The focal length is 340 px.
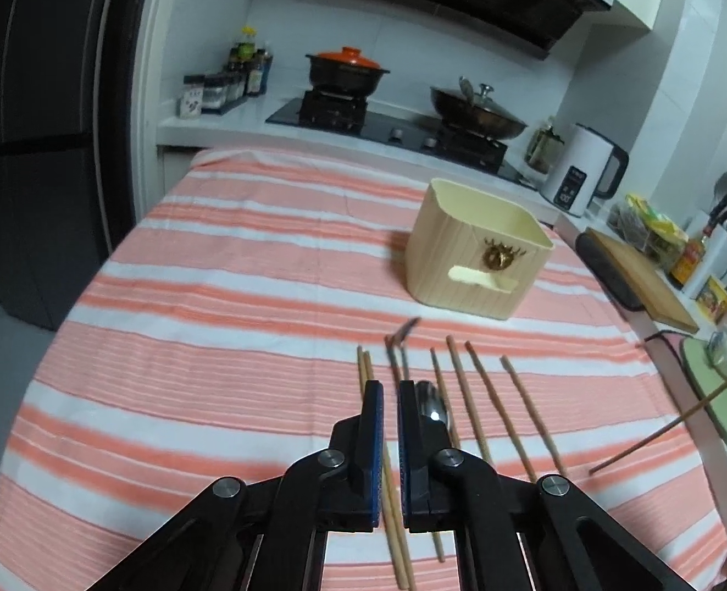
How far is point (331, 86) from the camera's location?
31.86 inches

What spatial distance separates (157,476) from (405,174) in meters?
0.705

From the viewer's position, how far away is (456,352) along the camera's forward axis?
0.366 meters

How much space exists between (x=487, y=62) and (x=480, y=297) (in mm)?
1101

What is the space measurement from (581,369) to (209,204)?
1.997 ft

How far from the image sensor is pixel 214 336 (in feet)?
1.018

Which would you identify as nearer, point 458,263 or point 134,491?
point 134,491

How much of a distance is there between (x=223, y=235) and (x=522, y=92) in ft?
4.104

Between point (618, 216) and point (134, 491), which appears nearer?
point (134, 491)

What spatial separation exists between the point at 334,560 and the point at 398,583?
49 mm

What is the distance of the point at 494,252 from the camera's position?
0.368m

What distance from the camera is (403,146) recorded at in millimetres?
783

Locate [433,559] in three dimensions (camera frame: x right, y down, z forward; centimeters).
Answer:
(4.8, 19.8, 19.4)

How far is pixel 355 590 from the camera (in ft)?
0.551

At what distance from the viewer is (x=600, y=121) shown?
0.850 m

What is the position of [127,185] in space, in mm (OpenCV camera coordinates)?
(-557, -257, 623)

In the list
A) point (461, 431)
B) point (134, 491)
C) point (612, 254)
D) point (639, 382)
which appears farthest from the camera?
point (612, 254)

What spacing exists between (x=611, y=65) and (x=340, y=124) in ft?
3.291

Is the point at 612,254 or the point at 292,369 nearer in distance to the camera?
the point at 292,369

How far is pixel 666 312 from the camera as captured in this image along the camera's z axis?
45.5 cm

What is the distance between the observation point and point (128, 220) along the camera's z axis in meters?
0.682

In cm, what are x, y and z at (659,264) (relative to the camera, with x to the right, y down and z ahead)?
(87.3, -10.1, 72.1)

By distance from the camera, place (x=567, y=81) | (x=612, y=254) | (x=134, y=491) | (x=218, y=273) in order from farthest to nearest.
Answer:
1. (x=567, y=81)
2. (x=612, y=254)
3. (x=218, y=273)
4. (x=134, y=491)
